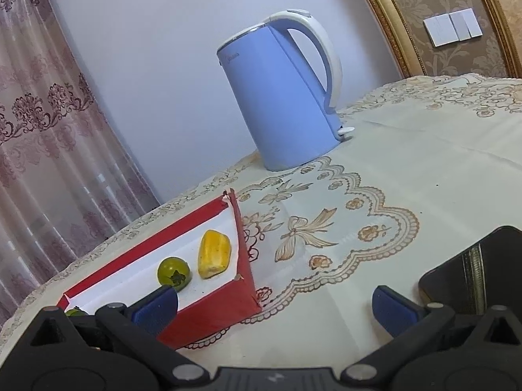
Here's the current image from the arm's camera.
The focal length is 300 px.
Which side of the frame, left or right, would you cut away to lose the yellow fruit near (214, 257) while keeping the black phone? left
To widen the gap between the black phone and the blue kettle by nudging only the blue kettle, which side of the blue kettle do you touch, right or left, in the camera's view? right
If the true camera distance of the black phone were mistakenly recorded as the distance of the blue kettle, would the recorded value for the blue kettle be too low or too high? too low
If a flash went off at the camera, which object would its light reach first, the yellow fruit near (214, 257) or the black phone? the black phone
